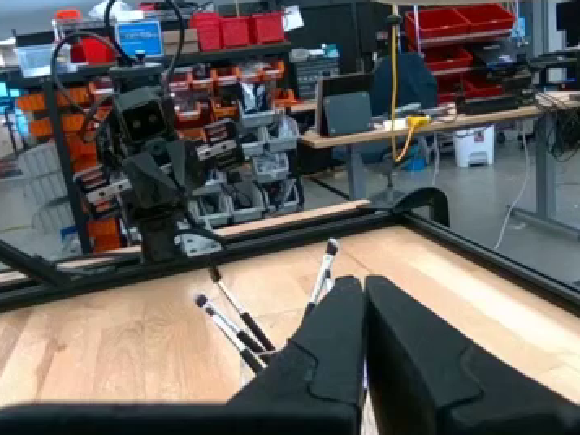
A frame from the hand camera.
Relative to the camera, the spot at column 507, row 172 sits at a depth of 417 centimeters.
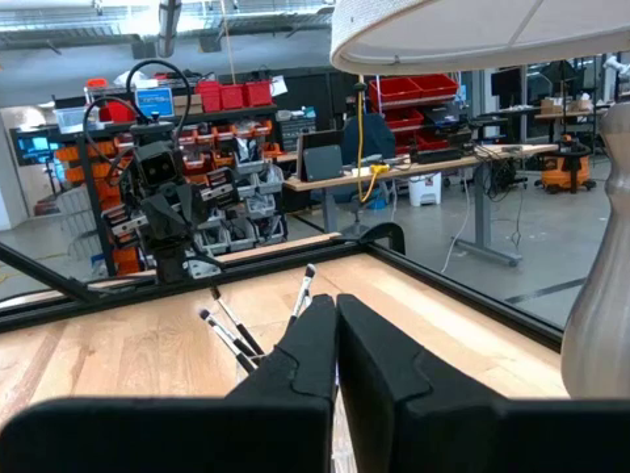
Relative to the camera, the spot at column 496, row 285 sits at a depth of 259 centimeters.
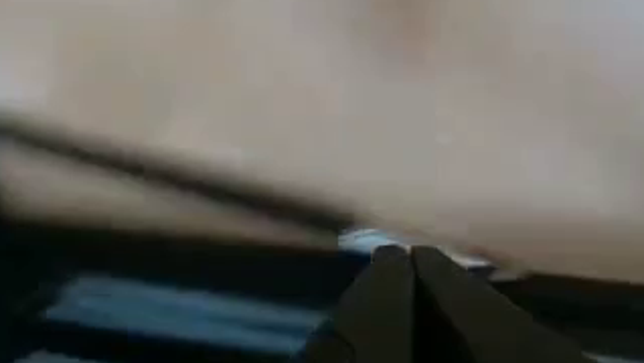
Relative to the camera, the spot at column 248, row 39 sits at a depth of 13 centimeters.
